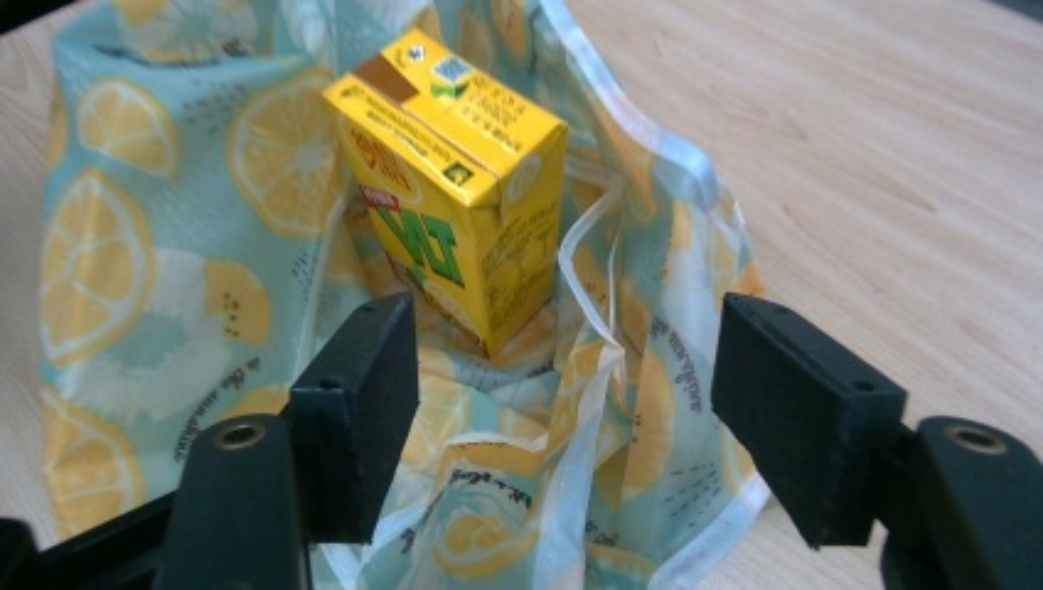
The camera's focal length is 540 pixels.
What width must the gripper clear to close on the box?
9.9 cm.

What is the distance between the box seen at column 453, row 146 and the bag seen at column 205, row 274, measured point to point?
7.9 cm.

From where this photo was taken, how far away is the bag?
15.0 cm.

